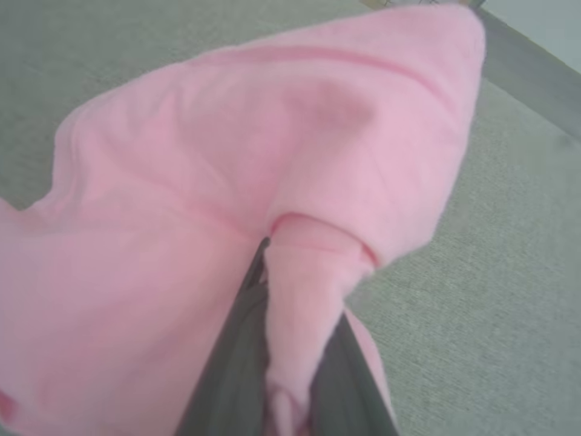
Query: The spot at pixel 403,417 or the spot at pixel 555,184, which one's closer?
Result: The spot at pixel 403,417.
Query: Estimate the camera's range to the spot at pixel 158,61.
Result: ~18.6 cm.
Query: What distance is the spot at pixel 493,186 from the camera at?
Result: ~22.8 cm.
Query: please estimate depth for the spot at pixel 47,68
Result: ~16.7 cm.
